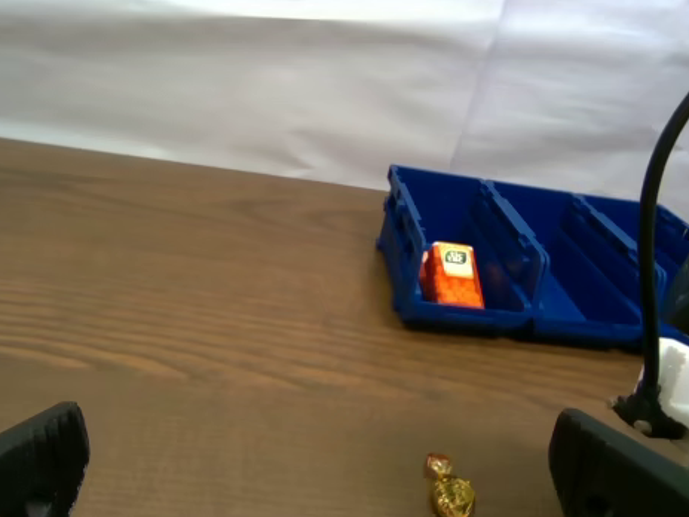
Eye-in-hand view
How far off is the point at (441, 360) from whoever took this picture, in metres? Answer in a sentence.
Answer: Seen from the camera, the point at (441, 360) lies at a depth of 0.376 metres.
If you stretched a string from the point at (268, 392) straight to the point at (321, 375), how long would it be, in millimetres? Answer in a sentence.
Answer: The actual distance between the point at (268, 392) and the point at (321, 375) is close to 42 millimetres.
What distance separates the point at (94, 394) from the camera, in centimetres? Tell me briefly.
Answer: The depth of the point at (94, 394) is 28.5 centimetres.
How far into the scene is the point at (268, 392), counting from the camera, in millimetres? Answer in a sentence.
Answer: Relative to the camera, the point at (268, 392) sits at a depth of 314 millimetres.
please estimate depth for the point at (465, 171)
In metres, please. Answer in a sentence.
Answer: In camera coordinates, the point at (465, 171) has a depth of 0.614 metres.
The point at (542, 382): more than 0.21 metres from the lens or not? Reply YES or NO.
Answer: YES
